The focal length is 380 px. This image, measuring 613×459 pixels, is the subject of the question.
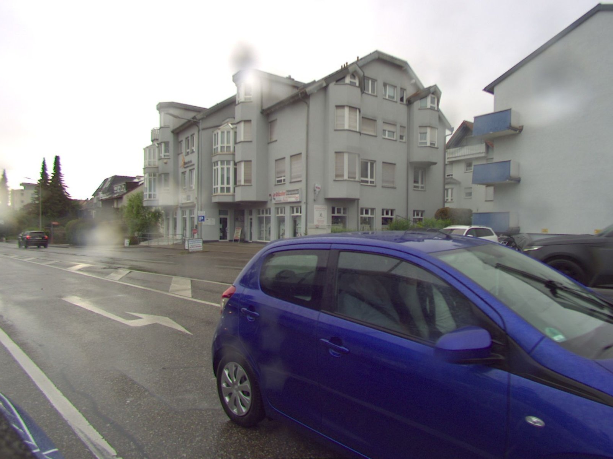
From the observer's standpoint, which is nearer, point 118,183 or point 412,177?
point 412,177

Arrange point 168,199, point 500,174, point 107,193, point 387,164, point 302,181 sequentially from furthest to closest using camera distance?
point 107,193 → point 168,199 → point 387,164 → point 302,181 → point 500,174

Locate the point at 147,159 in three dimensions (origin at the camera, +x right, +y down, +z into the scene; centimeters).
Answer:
(-1489, -640, 3646)

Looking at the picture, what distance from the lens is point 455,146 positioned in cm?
4226

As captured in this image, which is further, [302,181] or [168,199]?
[168,199]

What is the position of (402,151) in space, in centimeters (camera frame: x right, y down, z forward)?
(715, -565, 2798)

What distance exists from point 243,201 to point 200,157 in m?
5.96

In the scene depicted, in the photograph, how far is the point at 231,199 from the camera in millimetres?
28753

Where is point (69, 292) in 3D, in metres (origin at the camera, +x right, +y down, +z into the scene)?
(-5.64, 1.46, 9.38)

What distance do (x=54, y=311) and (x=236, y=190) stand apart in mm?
20995

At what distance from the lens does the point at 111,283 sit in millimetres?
10819

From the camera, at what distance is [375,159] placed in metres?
26.4

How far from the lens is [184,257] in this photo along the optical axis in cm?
2190

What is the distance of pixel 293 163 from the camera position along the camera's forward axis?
24792mm

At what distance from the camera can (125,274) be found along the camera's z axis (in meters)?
12.9

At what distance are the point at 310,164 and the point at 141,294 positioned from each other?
1579cm

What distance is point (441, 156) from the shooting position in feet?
100

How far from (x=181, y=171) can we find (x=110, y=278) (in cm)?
2345

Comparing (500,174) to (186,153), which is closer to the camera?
(500,174)

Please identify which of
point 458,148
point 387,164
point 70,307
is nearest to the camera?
point 70,307

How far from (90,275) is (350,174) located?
50.0 feet

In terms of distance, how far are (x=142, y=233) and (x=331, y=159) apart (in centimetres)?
2798

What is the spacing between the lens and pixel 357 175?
2417cm
